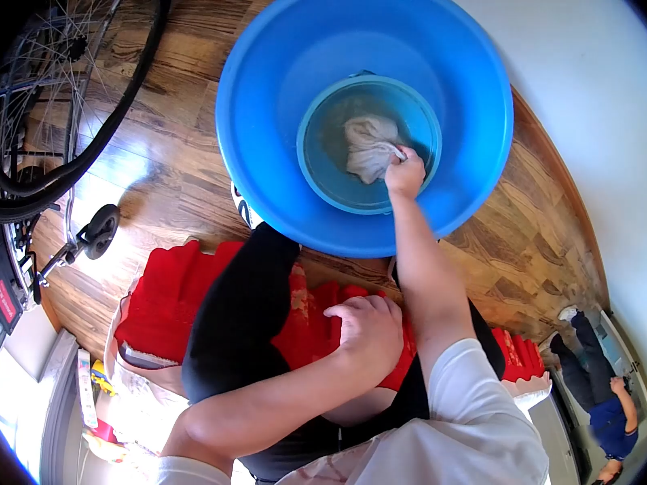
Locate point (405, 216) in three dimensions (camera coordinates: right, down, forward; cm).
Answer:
(13.9, -4.4, 40.5)

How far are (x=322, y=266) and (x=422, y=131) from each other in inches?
19.12

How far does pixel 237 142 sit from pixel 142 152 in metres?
0.386

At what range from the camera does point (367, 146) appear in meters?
0.525

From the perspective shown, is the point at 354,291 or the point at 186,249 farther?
the point at 354,291

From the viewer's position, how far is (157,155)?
21.05 inches

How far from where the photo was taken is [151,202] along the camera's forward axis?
61.8cm

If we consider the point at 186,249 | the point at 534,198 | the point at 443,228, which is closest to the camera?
the point at 443,228

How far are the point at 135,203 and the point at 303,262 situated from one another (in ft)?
1.934

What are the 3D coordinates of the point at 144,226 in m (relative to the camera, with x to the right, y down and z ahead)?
(-0.594, -0.054, 0.663)

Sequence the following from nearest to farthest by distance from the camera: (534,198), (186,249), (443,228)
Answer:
(443,228) → (186,249) → (534,198)

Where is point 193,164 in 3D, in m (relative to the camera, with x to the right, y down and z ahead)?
(-0.346, -0.206, 0.568)

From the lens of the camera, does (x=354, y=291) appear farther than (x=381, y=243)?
Yes

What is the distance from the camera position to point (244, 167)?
41.4 cm

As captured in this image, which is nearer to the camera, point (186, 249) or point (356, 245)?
point (356, 245)

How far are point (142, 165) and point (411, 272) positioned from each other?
28.64 inches

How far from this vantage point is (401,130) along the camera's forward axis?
1.674 ft

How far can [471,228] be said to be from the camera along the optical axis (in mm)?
727

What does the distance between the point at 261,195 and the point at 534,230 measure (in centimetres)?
101.9

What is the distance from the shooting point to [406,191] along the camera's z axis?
418mm

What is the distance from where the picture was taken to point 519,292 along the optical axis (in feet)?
3.152

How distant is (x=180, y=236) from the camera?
2.240 ft

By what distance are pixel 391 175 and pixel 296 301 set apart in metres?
0.400
